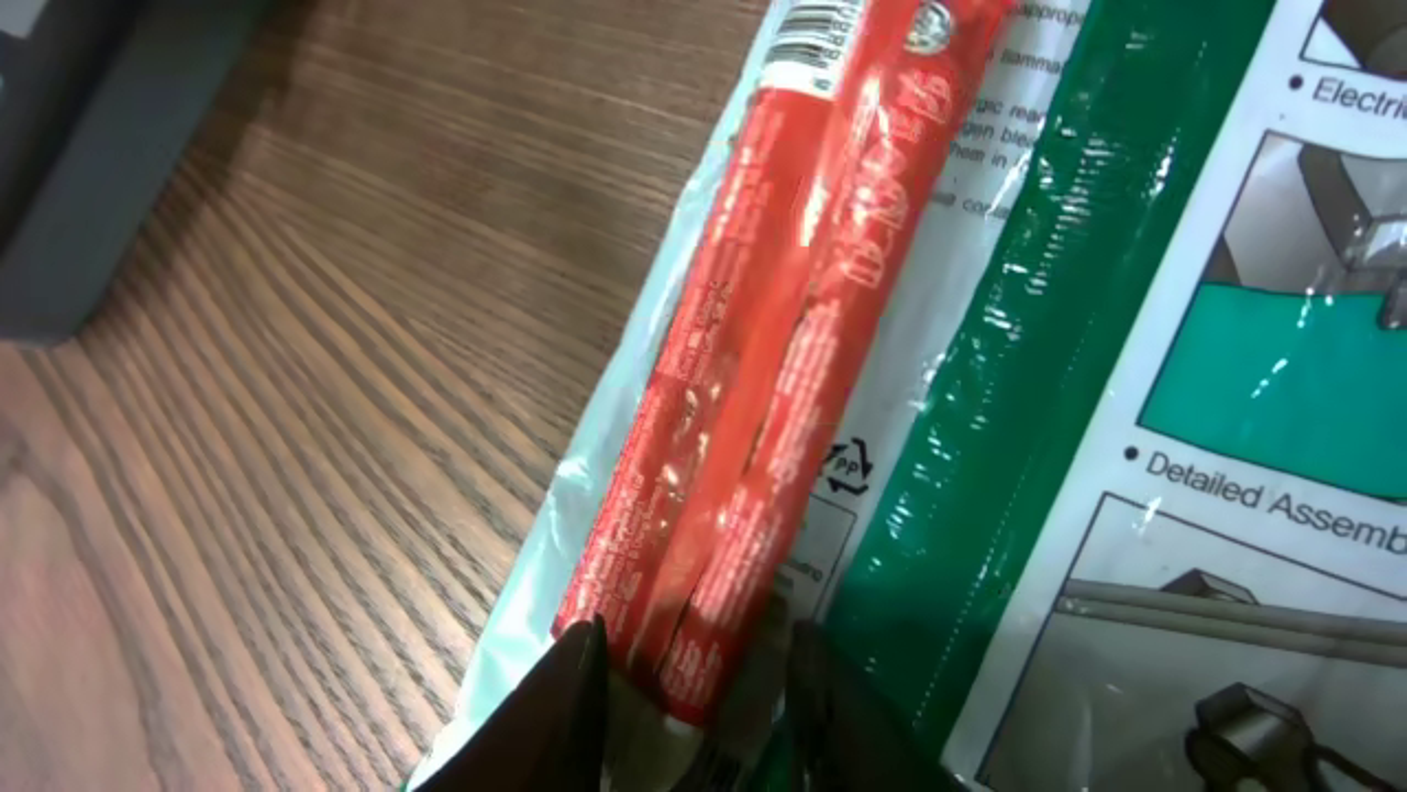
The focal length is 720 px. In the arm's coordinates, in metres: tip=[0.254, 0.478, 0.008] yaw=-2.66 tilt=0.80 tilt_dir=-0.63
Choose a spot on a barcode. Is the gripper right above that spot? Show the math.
Barcode: pixel (818, 36)
Where the gripper would land: (695, 656)
Gap right in the image: about 0.023 m
Gap up in the image: about 0.081 m
Image right, in the arm's axes = (cos(yaw), sin(yaw)) = (cos(-2.66), sin(-2.66)) = (-0.886, -0.463)
Image up, in the arm's axes = (-sin(yaw), cos(yaw)) = (0.463, -0.886)
Move = gap right * image right + gap up * image up = 0.023 * (-0.886, -0.463) + 0.081 * (0.463, -0.886) = (0.017, -0.082) m
New position = tip + move = (0.254, 0.478) + (0.017, -0.082) = (0.271, 0.396) m
Distance to move = sqrt(0.017^2 + (-0.082)^2) = 0.084 m
Lined up (within 0.02 m)? 0.084 >= 0.02, so no
